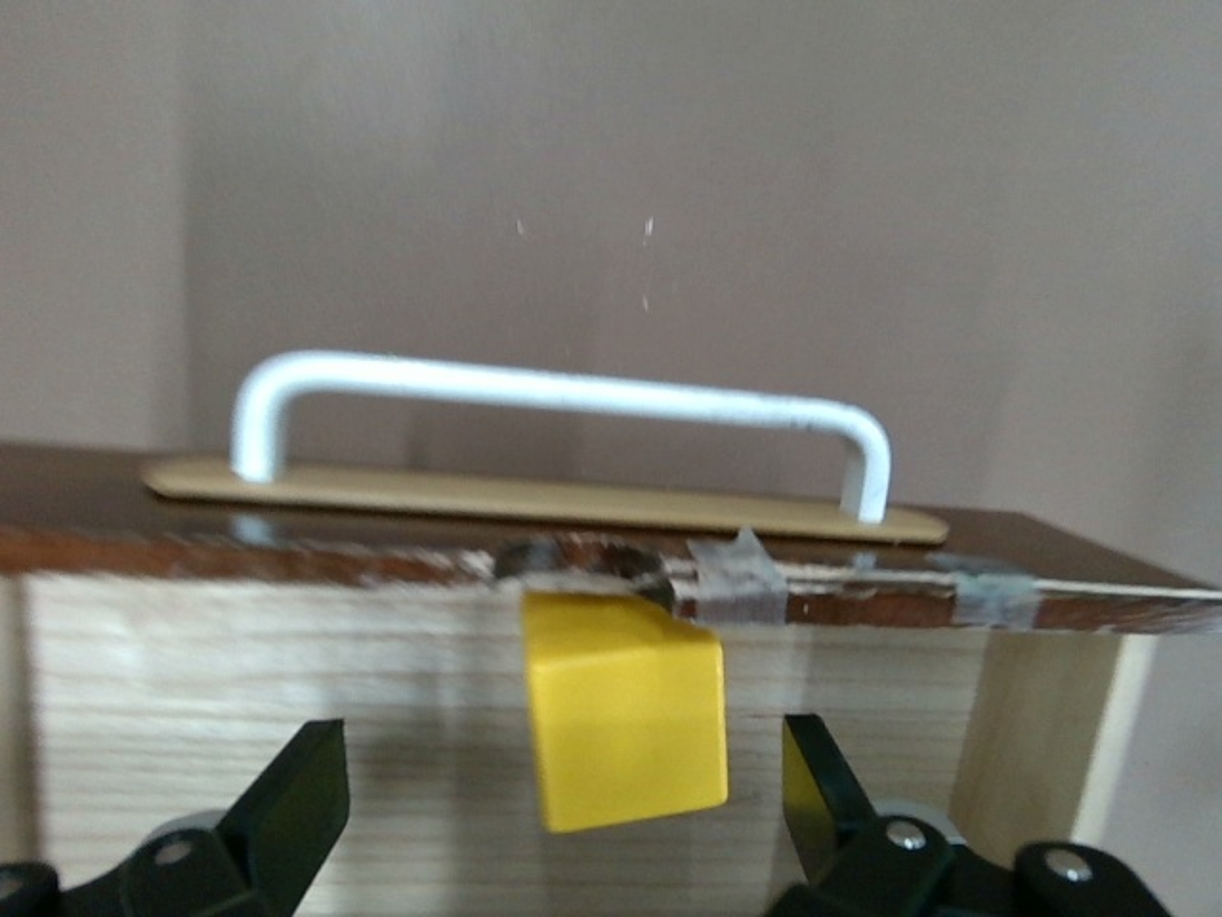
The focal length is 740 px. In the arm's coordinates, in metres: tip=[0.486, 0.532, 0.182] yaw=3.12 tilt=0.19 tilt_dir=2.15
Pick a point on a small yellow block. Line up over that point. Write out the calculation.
Small yellow block: at (625, 679)
Going straight down, the gripper lands at: (566, 720)
Offset right in the image ≈ 0.014 m
Offset up in the image ≈ 0.009 m
Image right, in the arm's axes = (cos(yaw), sin(yaw)) = (cos(3.12), sin(3.12)) = (-1.000, 0.022)
Image up, in the arm's axes = (-sin(yaw), cos(yaw)) = (-0.022, -1.000)
Move = offset right × image right + offset up × image up = 0.014 × (-1.000, 0.022) + 0.009 × (-0.022, -1.000) = (-0.014, -0.009) m
Goal = tip + move = (0.486, 0.532) + (-0.014, -0.009) = (0.472, 0.523) m
Length of the move = √((-0.014)² + (-0.009)²) = 0.017 m
Lined up to begin with (within 0.02 m)? 0.017 < 0.02, so yes
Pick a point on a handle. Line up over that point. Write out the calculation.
Handle: at (287, 377)
Going straight down, the gripper lands at: (566, 720)
Offset right in the image ≈ -0.060 m
Offset up in the image ≈ 0.076 m
Image right, in the arm's axes = (cos(yaw), sin(yaw)) = (cos(3.12), sin(3.12)) = (-1.000, 0.022)
Image up, in the arm's axes = (-sin(yaw), cos(yaw)) = (-0.022, -1.000)
Move = offset right × image right + offset up × image up = -0.060 × (-1.000, 0.022) + 0.076 × (-0.022, -1.000) = (0.058, -0.077) m
Goal = tip + move = (0.486, 0.532) + (0.058, -0.077) = (0.544, 0.455) m
Length of the move = √(0.058² + (-0.077)²) = 0.096 m
Lined up to begin with (within 0.02 m)? 0.096 ≥ 0.02, so no
